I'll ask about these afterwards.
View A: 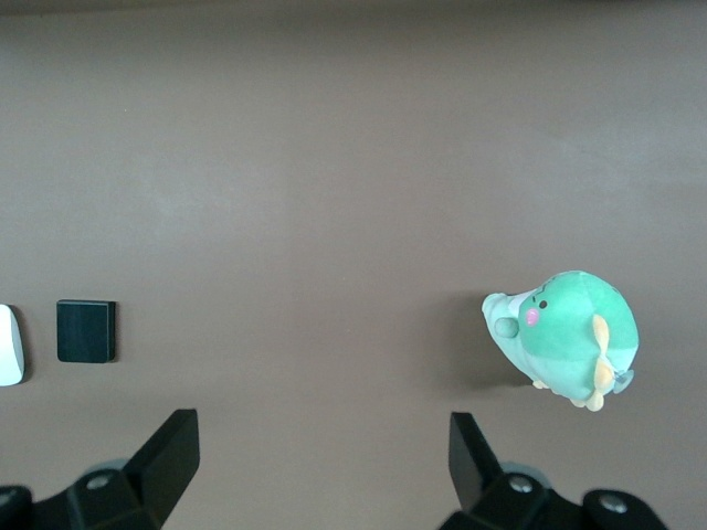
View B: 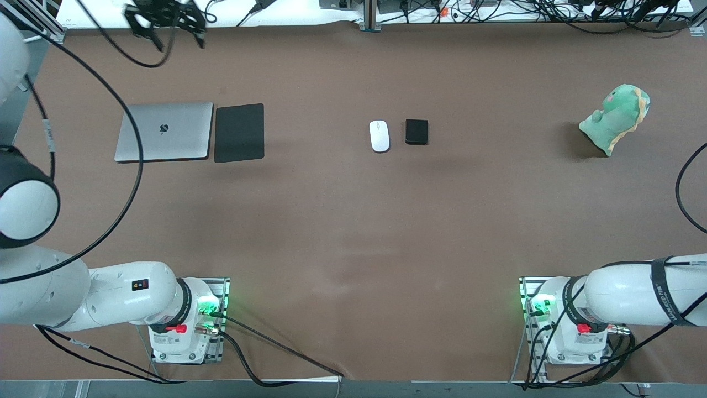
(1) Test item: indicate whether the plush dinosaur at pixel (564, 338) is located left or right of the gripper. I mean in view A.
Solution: Right
